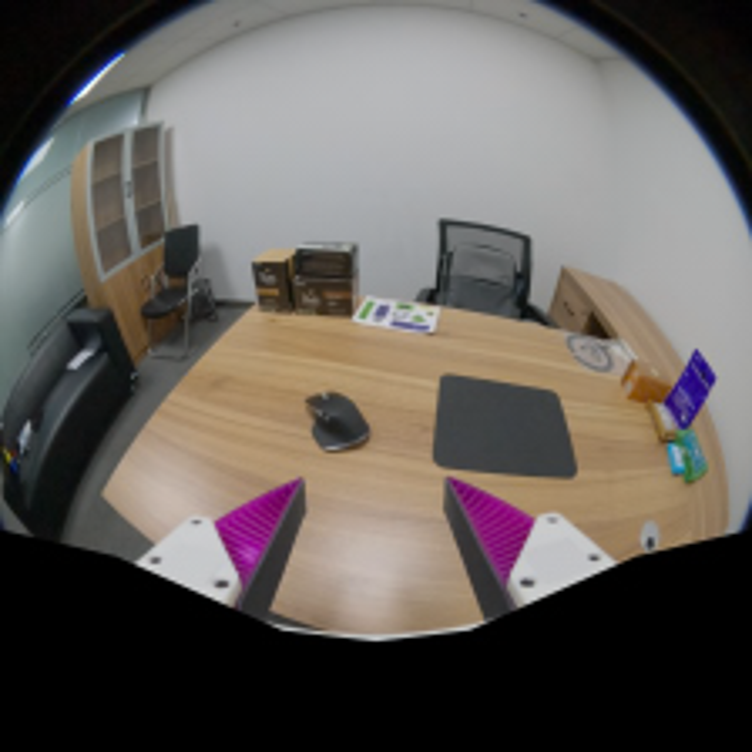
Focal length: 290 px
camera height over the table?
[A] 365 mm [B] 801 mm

A

